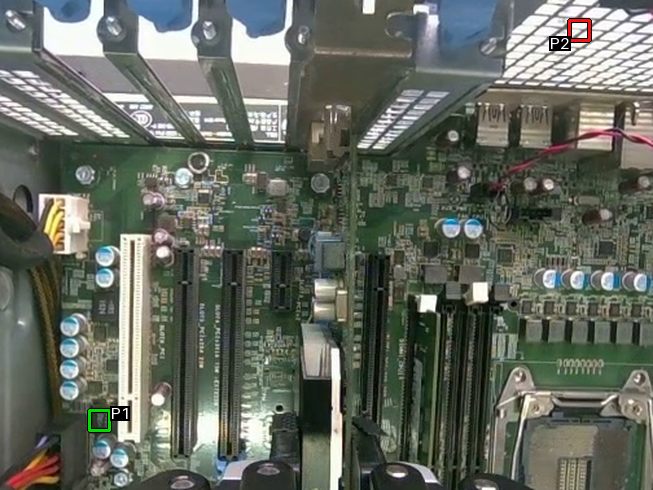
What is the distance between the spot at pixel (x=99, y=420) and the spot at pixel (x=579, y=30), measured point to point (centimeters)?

22.3cm

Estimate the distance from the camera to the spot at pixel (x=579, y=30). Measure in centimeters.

14.1cm

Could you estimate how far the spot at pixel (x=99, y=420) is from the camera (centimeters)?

21.0cm

